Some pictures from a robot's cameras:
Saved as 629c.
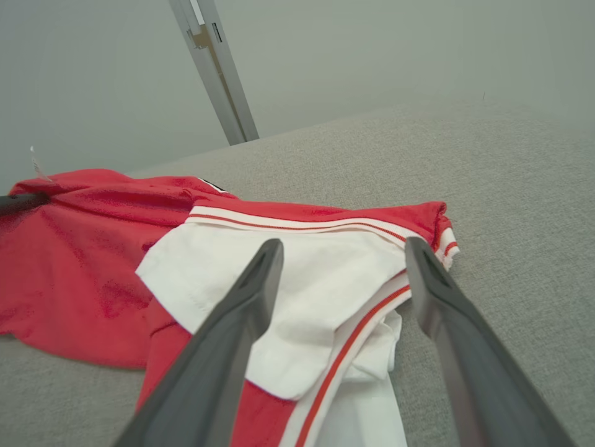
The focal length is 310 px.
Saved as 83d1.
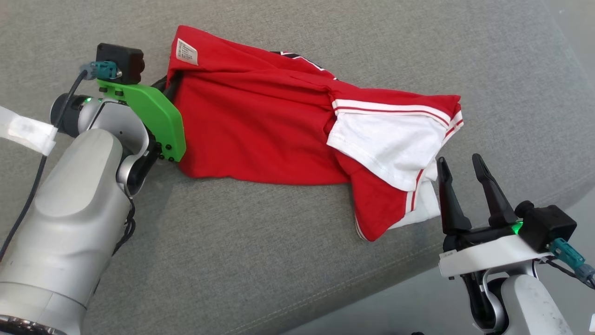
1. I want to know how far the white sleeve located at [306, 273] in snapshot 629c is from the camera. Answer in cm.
16.6
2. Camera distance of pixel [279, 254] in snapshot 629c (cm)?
10.5
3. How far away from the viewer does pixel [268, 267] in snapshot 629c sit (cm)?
9.5
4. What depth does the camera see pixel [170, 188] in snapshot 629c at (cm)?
25.0
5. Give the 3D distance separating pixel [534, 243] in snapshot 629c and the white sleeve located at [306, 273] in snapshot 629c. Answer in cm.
15.5
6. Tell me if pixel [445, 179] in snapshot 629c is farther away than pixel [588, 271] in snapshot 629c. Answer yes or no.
Yes.
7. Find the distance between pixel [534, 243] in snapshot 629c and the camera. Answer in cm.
18.7
